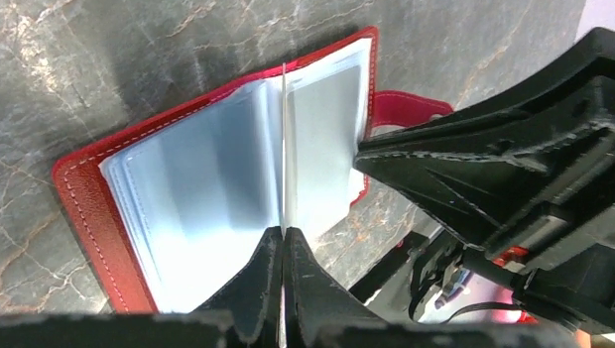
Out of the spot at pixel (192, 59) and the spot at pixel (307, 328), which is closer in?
The spot at pixel (307, 328)
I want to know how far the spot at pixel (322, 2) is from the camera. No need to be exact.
Approx. 187mm
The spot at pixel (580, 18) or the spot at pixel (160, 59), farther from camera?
The spot at pixel (580, 18)
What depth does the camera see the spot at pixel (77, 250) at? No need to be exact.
Approx. 140mm
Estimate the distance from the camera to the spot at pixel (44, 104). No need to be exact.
Approx. 117mm
